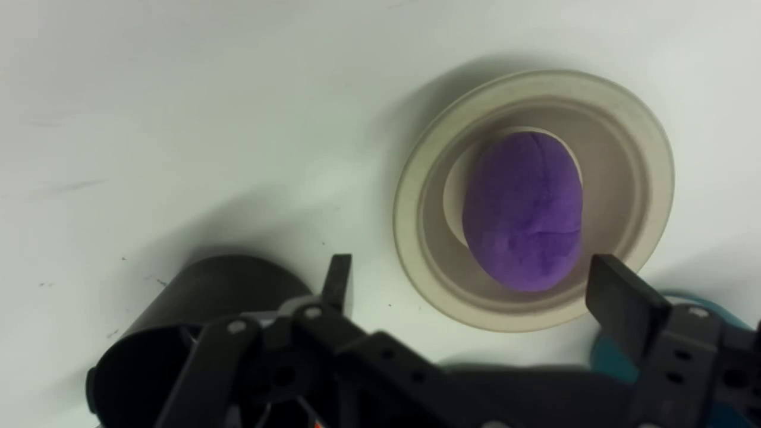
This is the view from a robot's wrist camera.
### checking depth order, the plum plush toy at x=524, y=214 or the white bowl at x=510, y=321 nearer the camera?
the plum plush toy

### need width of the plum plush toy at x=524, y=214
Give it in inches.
2.5 inches

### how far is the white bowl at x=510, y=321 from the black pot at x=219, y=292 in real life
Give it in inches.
7.0 inches

